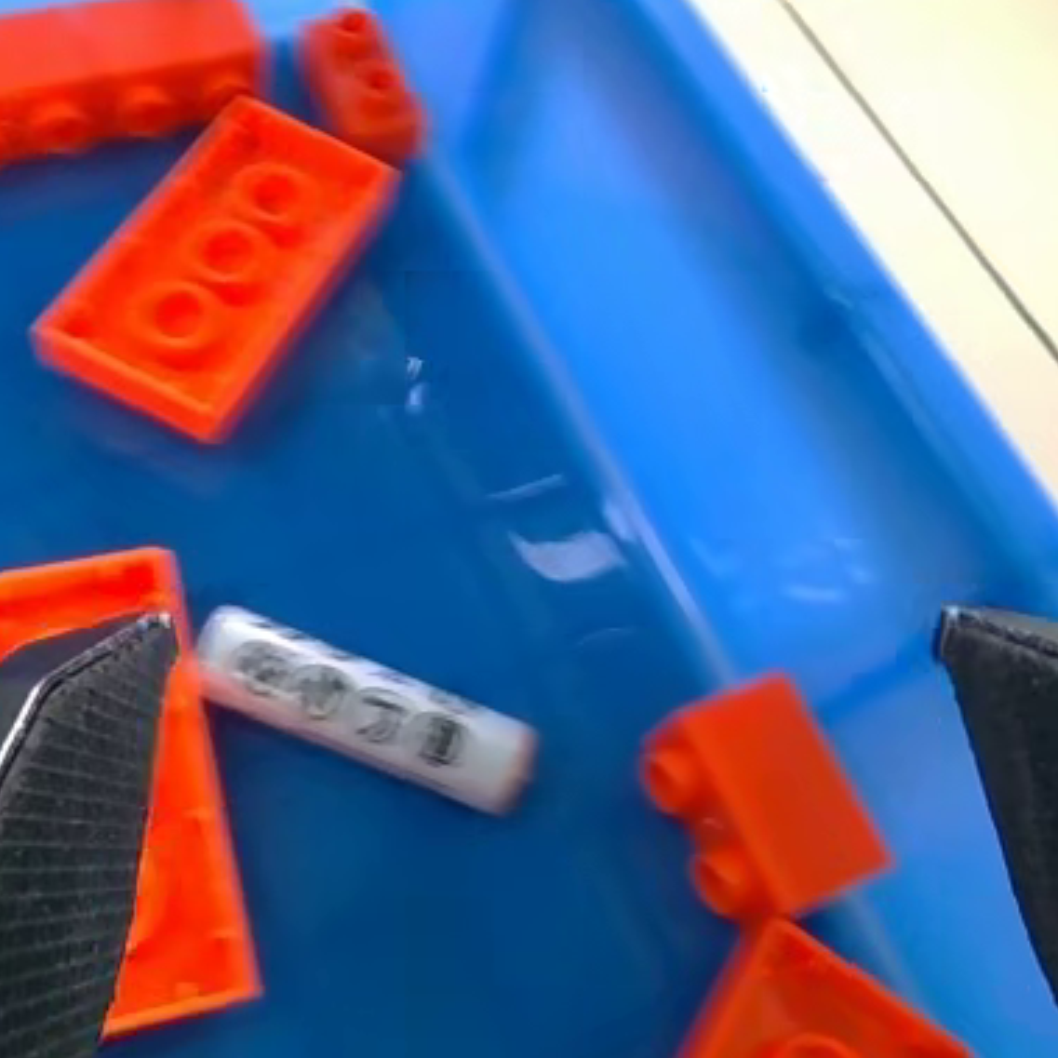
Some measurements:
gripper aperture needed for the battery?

approximately 1.3 cm

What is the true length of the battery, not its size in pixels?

approximately 4.9 cm

